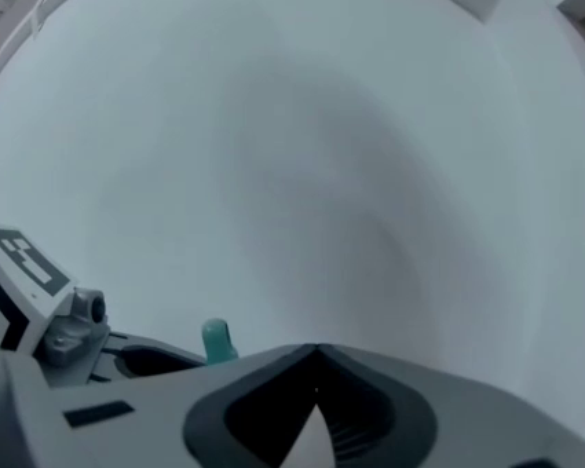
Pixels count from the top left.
Range to the surface at (x=171, y=245)?
a) 27 centimetres
b) 40 centimetres
c) 13 centimetres
d) 19 centimetres

a) 27 centimetres

In the actual world, the surface at (x=504, y=209) is how far from the surface at (x=189, y=332)?
a) 82 centimetres
b) 52 centimetres
c) 33 centimetres
d) 128 centimetres

b) 52 centimetres

What's the 3D distance the surface at (x=353, y=208) to the surface at (x=335, y=205)? A rough figure will do.

2 centimetres

The surface at (x=353, y=208) — depth?
a) 25 centimetres
b) 13 centimetres
c) 3 centimetres
d) 6 centimetres

a) 25 centimetres

